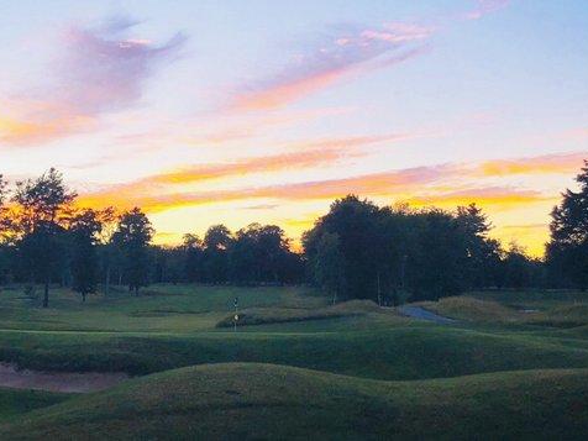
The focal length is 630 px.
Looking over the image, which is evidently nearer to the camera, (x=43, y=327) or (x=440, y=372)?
(x=440, y=372)

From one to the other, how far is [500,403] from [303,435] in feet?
26.9

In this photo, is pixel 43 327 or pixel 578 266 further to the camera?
pixel 578 266

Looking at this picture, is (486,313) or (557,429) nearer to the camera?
(557,429)

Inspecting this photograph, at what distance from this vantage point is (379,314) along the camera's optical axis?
2612 inches

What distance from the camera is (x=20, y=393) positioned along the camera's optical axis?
32512 millimetres

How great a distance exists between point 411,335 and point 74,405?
2121cm

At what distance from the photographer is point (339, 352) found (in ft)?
122

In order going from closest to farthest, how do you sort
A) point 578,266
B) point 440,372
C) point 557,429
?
point 557,429, point 440,372, point 578,266

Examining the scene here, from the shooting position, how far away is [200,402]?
78.4 feet

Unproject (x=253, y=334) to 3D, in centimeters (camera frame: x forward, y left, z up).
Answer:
(4407, 281, -797)

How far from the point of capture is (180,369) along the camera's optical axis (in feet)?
96.2

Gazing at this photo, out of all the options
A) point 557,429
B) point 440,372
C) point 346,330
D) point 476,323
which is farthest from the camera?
point 476,323

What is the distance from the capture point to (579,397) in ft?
79.1

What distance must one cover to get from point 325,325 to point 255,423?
34802 millimetres

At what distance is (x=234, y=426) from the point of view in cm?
2181

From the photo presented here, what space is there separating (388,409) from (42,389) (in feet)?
62.9

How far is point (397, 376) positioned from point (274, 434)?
46.1 feet

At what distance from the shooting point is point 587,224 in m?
75.6

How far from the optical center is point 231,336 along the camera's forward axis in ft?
139

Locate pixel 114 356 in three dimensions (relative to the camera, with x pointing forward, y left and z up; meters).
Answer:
(35.59, 10.14, -7.67)

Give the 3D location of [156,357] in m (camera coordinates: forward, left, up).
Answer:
(35.88, 7.84, -7.81)

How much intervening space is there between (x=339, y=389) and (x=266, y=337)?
49.6ft
